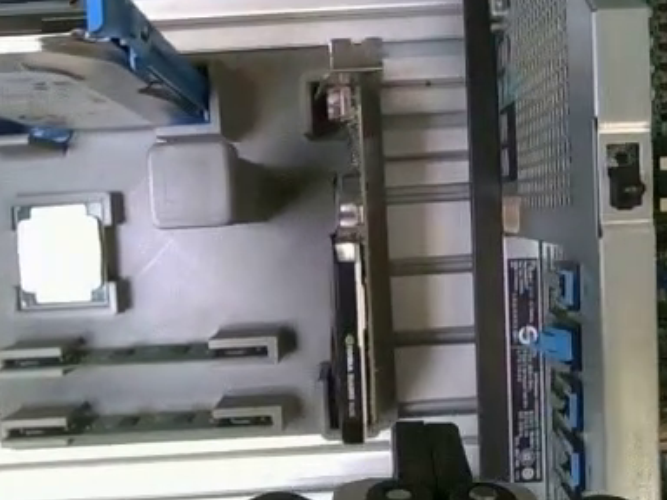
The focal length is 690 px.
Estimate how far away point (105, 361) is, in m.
0.36
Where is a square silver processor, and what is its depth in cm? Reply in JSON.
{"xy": [59, 233], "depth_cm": 35.3}
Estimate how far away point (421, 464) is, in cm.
12.6
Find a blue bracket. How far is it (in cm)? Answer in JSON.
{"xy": [115, 18], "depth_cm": 21.2}
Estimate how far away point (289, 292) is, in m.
0.37
